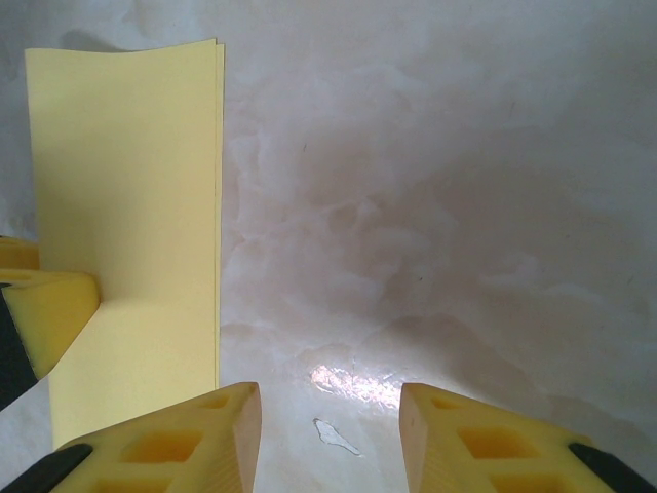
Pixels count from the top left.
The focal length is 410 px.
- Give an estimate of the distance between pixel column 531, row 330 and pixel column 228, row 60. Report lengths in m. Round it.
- About 0.12 m apart.
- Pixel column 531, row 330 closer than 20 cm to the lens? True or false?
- true
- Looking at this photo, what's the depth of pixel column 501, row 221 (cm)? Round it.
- The depth is 9 cm.
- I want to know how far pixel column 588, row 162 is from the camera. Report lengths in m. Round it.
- It's about 0.08 m away.
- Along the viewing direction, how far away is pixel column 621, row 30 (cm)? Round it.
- 8 cm, roughly.
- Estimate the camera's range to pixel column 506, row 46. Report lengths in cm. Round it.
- Somewhere near 9 cm.
